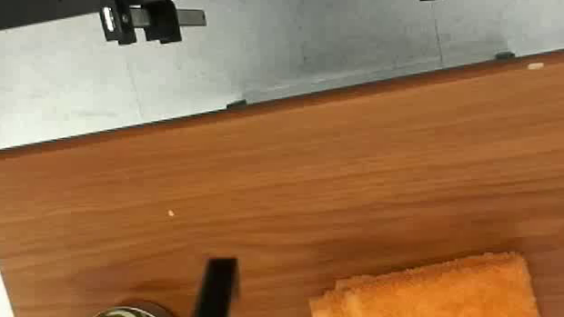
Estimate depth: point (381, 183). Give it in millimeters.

534 millimeters

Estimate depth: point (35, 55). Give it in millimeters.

1403 millimeters

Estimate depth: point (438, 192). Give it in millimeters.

526 millimeters

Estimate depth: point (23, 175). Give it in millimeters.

610 millimeters

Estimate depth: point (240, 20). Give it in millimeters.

1294 millimeters

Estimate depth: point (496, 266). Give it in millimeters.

504 millimeters

